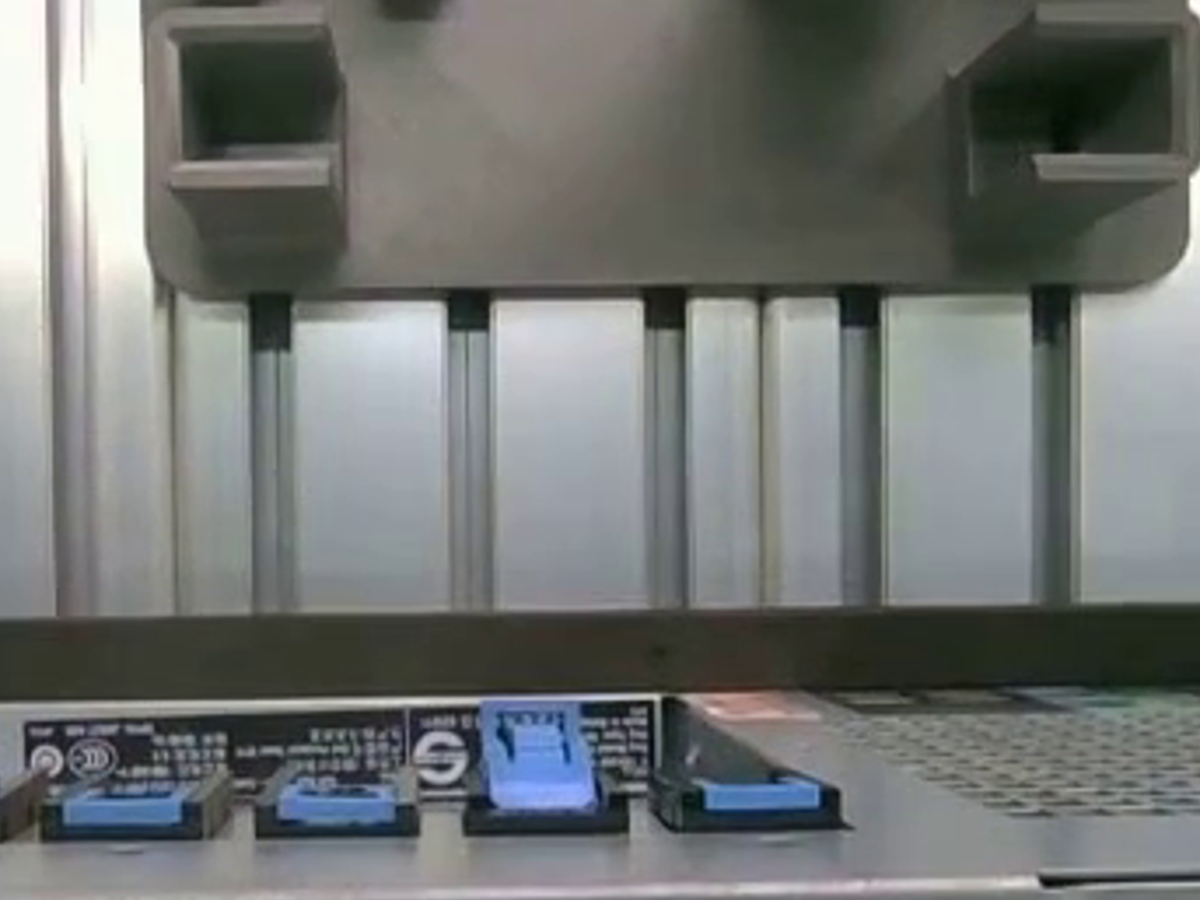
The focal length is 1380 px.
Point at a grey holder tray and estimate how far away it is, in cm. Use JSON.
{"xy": [516, 19], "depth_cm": 27.1}
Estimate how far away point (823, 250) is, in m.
0.276
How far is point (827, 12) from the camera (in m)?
0.273
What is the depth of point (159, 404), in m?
0.277
